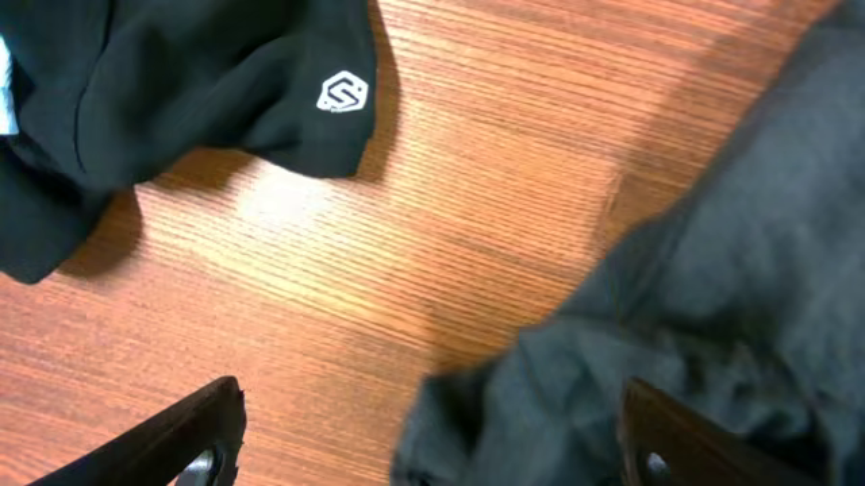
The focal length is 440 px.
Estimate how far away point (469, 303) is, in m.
0.192
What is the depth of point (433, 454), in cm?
19.5
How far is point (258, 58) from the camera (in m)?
0.159
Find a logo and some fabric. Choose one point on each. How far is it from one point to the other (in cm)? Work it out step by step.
Logo: at (343, 88), depth ≈ 16.3 cm
Fabric: at (717, 311), depth ≈ 17.6 cm
Gap across the image ≈ 17.1 cm
Depth gap = 17.6 - 16.3 = 1.3 cm
Distance = sqrt(gap across the image^2 + depth gap^2) = sqrt(17.1^2 + 1.3^2) = 17.1 cm
